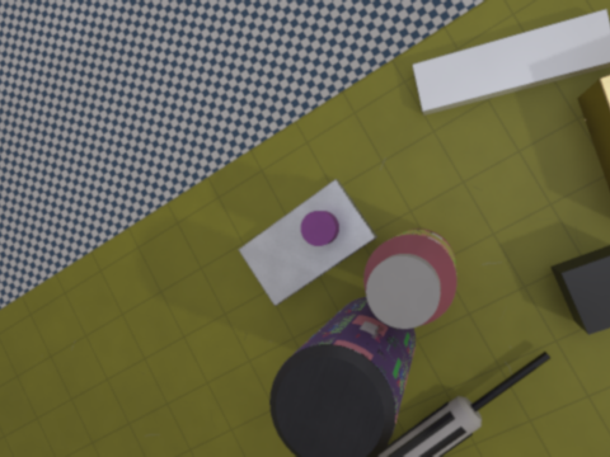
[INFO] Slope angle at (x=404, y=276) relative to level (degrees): 0
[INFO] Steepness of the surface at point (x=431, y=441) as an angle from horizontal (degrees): 8
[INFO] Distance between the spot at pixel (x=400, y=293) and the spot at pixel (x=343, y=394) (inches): 2
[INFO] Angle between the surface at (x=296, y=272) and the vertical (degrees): 90
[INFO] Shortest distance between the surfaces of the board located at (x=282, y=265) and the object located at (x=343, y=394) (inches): 1
